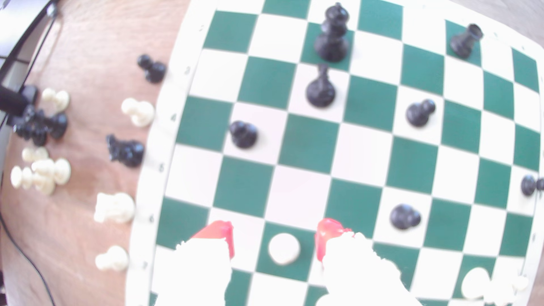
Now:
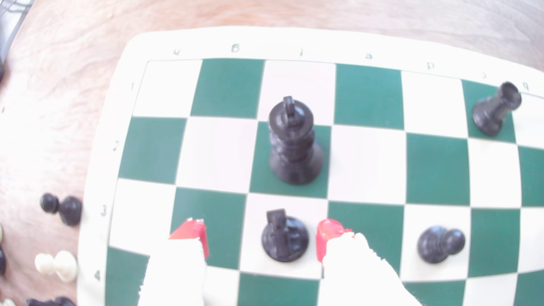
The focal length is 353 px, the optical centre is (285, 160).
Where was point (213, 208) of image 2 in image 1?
hidden
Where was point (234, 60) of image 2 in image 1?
hidden
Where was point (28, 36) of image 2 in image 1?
out of view
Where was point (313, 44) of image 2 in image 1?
hidden
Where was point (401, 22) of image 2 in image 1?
out of view
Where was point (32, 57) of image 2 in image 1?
out of view
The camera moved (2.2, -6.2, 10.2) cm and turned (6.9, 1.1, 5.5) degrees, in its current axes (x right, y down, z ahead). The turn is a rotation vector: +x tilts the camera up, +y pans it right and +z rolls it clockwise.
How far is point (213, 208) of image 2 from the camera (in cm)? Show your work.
In image 1: hidden, so can't triangulate
Estimated depth ≈ 19.4 cm
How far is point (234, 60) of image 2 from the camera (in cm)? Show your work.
In image 1: hidden, so can't triangulate
Estimated depth ≈ 21.8 cm
